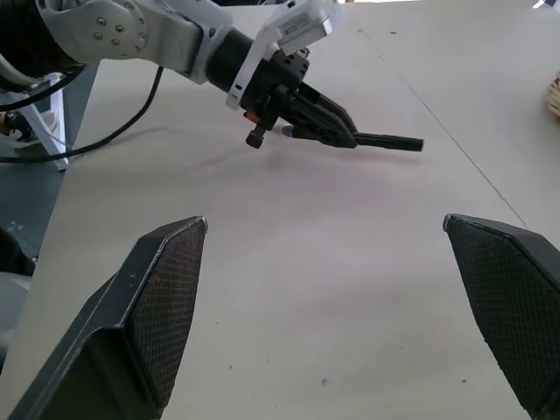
- depth of the spot at (x=487, y=239)
- The camera is 0.082 meters from the spot at (x=487, y=239).
- Which is the closer of the two, the spot at (x=261, y=384) or the spot at (x=452, y=115)?
- It looks like the spot at (x=261, y=384) is nearer.
- For this photo, is the spot at (x=511, y=213) or the spot at (x=155, y=302) closer to the camera?
- It's the spot at (x=155, y=302).
- Tell me if the spot at (x=203, y=64) is nearer to the camera than 0.1 meters.
- no
- Give me the depth of the spot at (x=276, y=81).
- About 0.270 meters.
- How far is the spot at (x=511, y=213) from the spot at (x=155, y=302)?
- They're about 0.333 meters apart.
